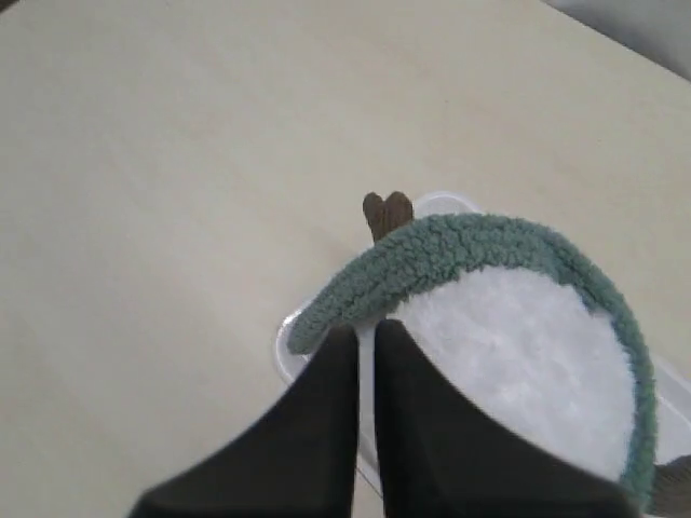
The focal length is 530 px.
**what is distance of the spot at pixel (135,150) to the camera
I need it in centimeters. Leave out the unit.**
47.6

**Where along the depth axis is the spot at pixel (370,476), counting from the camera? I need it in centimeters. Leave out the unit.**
35.2

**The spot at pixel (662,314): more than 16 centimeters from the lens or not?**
Yes.

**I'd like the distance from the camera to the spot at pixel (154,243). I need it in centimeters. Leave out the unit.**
43.7

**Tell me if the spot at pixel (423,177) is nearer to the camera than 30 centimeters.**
No.

